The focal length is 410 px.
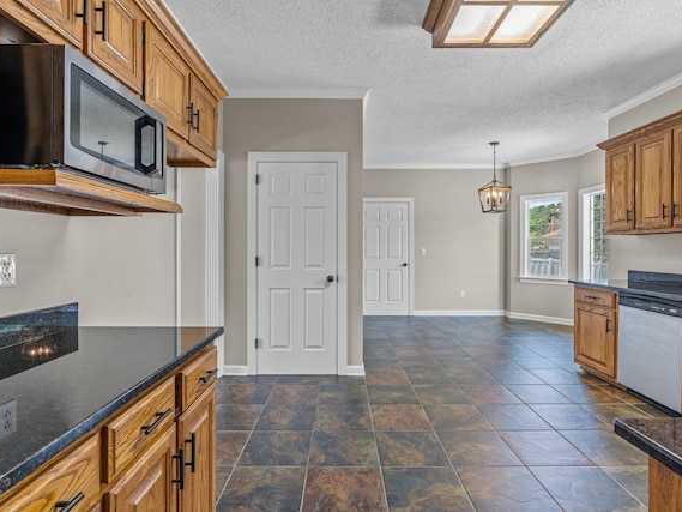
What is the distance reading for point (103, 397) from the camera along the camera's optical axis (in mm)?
969

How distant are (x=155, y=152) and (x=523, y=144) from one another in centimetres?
548

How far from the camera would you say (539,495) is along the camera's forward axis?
6.59 ft

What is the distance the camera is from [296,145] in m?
3.83

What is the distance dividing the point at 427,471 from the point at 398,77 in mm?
2987

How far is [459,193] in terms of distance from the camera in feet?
23.7

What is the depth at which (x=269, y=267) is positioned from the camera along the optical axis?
3.84m

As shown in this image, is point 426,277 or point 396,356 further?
point 426,277

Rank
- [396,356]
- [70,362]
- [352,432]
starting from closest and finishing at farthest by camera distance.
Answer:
[70,362]
[352,432]
[396,356]

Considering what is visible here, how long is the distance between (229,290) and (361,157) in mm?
1749

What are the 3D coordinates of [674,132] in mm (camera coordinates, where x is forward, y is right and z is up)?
(3253, 2619, 971)

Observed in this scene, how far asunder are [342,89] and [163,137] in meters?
2.45

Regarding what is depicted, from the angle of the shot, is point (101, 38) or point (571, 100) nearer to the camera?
point (101, 38)

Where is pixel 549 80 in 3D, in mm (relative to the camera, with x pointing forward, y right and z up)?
(3642, 1839, 1544)

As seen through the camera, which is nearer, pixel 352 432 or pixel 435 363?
pixel 352 432

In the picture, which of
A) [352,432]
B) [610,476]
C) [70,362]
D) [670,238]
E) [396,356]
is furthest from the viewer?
[396,356]

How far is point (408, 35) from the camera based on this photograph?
2.83m

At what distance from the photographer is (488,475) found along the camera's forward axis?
2184 mm

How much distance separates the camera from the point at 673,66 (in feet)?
10.9

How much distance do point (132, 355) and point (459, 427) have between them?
2.22 meters

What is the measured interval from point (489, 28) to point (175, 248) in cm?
254

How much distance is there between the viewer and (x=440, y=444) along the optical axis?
2.53 metres

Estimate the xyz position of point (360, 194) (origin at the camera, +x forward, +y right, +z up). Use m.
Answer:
(3.81, 0.18, 0.57)
